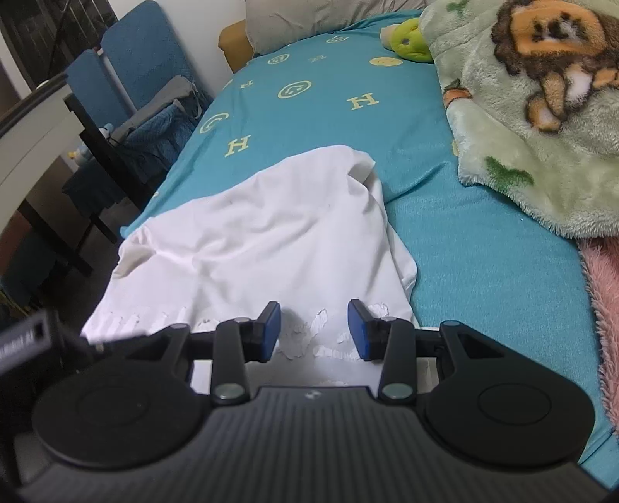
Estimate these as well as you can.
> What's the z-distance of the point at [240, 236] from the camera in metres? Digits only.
0.22
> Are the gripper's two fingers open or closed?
Open
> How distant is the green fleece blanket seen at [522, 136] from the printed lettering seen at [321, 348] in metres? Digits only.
0.26
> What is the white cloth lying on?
A bed with a blue sheet
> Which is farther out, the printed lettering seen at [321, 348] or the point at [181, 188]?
point at [181, 188]
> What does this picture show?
A robot gripper faces a piece of white cloth on a blue-sheeted bed, with a fuzzy lion-patterned blanket to the right and blue chairs in the background.
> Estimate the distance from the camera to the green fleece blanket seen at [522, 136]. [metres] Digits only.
0.21
